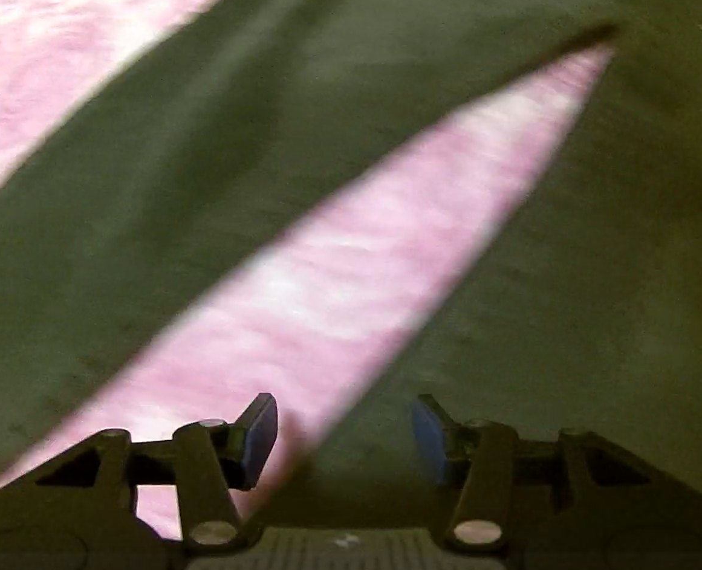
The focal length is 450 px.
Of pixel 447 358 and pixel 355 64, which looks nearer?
pixel 447 358

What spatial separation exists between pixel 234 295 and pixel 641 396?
19.3 cm

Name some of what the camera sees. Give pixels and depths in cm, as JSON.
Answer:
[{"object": "olive-green garment", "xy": [247, 164], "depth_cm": 22.0}, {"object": "pink mottled bedcover", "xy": [23, 67], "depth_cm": 25.6}]

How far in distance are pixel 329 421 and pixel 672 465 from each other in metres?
0.164

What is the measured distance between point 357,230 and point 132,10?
25.4 centimetres

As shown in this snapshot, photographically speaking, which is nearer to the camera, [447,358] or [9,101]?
[447,358]

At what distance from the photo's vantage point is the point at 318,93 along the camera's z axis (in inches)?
9.17

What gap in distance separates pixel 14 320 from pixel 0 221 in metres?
0.069

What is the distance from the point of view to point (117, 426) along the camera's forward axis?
18.7 centimetres

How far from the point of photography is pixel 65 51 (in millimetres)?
257

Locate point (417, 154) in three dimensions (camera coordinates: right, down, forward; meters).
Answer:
(0.034, -0.067, 0.223)

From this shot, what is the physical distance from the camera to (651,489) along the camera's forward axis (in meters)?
0.062

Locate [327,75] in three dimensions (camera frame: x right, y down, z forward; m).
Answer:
(-0.013, -0.118, 0.237)

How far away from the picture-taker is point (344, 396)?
0.191 meters

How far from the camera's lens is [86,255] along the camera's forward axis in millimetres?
208

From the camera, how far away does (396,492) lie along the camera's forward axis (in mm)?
175

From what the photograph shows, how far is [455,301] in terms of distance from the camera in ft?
0.655

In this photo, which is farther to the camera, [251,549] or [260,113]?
[260,113]
